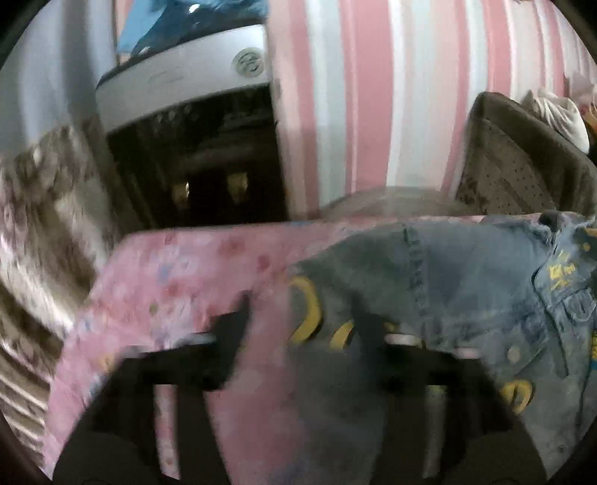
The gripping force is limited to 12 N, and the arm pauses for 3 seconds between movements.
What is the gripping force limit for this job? The limit is 12 N.
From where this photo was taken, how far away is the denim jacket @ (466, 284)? ~0.154 m
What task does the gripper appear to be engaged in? The gripper appears to be handling or arranging a garment that is laid out on a bed.
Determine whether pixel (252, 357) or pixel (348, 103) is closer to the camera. pixel (252, 357)
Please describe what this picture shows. The picture shows a dark gripper above a blue denim garment with yellow designs, lying on a pink floral cover in a room with a striped wall.
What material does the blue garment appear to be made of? The blue garment appears to be made of denim.
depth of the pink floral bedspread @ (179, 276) ~0.236 m
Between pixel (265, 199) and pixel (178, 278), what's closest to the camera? pixel (178, 278)
